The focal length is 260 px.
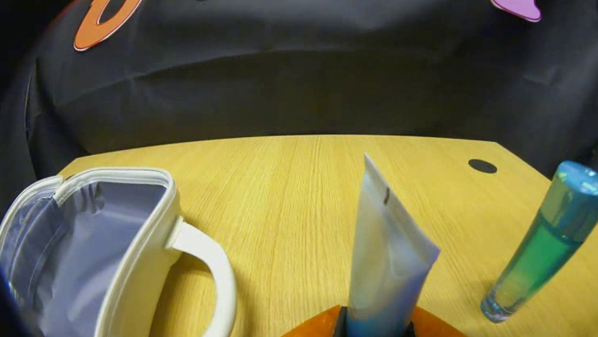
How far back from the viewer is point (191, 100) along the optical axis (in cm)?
46.1

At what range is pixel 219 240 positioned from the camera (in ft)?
0.786

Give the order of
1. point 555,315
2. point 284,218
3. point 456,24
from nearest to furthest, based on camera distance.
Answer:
point 555,315 → point 284,218 → point 456,24

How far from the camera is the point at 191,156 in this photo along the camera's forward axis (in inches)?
17.02

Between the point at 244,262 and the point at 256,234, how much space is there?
0.040 meters

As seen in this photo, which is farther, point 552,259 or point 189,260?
point 189,260

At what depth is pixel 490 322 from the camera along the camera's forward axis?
0.388ft

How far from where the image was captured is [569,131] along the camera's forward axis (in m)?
0.336

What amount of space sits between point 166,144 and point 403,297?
55.9 cm

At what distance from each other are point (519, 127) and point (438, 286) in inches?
20.63

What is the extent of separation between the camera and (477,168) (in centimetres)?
34.6

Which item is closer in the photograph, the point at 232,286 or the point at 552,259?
the point at 552,259

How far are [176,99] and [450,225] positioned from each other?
20.60 inches

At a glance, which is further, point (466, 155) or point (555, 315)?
point (466, 155)

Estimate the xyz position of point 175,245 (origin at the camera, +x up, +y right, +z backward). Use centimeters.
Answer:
(-6.2, -10.3, -18.2)

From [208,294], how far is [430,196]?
27.3 centimetres

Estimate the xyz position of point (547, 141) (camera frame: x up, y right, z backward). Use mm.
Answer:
(106, 580, -403)

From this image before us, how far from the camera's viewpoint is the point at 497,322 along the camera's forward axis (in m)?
0.114

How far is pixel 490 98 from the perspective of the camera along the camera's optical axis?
0.399 metres

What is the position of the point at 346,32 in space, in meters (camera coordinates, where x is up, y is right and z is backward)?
(0.268, 0.059, -0.384)

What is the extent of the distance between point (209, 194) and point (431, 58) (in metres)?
0.447

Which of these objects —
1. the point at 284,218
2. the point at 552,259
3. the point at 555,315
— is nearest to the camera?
the point at 552,259

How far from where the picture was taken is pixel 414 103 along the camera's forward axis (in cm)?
45.1
